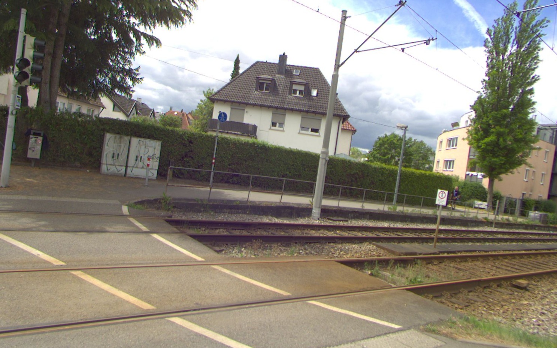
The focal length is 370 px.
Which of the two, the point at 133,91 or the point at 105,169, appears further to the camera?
the point at 133,91

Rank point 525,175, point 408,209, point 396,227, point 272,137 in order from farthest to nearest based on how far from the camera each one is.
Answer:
point 525,175 > point 272,137 > point 408,209 > point 396,227

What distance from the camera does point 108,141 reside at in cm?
1233

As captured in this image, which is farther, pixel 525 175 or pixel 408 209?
pixel 525 175

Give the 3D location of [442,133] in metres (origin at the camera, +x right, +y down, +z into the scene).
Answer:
(24.90, -6.02, 58.14)

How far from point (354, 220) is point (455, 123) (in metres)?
46.0

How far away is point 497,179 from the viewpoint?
1570 inches

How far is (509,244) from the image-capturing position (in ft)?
51.7

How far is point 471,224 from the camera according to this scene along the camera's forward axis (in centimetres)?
2182

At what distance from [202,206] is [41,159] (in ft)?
19.3

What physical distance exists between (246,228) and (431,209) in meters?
17.8

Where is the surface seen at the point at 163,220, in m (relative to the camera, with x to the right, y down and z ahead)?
(-2.63, 1.01, 8.30)

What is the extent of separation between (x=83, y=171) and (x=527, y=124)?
36.3 m

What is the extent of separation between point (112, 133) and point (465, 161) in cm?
4106

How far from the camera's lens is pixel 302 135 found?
105ft

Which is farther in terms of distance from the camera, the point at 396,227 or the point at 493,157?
the point at 493,157

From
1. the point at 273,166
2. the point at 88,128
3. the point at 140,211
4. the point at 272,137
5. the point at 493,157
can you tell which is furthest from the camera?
the point at 493,157

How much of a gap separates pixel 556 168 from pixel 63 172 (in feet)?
190

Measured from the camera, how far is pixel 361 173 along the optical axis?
20972 millimetres

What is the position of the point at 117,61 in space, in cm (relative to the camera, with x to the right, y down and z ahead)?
(-713, -477, 1575)

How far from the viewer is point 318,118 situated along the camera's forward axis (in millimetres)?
31962

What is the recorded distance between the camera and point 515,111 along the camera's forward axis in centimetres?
3394

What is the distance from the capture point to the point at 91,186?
10238mm
